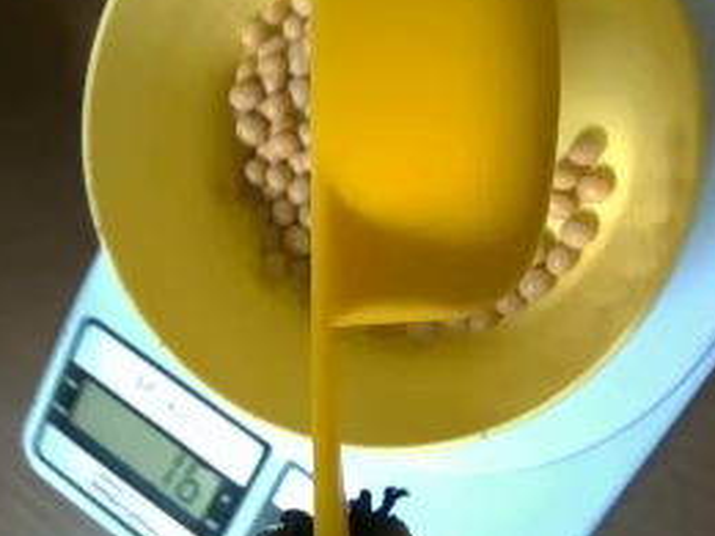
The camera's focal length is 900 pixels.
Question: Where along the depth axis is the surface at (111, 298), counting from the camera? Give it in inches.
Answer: 10.0 inches

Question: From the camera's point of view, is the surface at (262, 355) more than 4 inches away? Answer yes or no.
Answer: Yes

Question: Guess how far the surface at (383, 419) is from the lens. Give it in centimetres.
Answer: 17.7 centimetres

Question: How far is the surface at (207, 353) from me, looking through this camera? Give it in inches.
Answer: 7.3 inches

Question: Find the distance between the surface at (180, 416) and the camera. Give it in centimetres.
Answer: 25.4 centimetres

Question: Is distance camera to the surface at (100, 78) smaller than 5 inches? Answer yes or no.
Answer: No

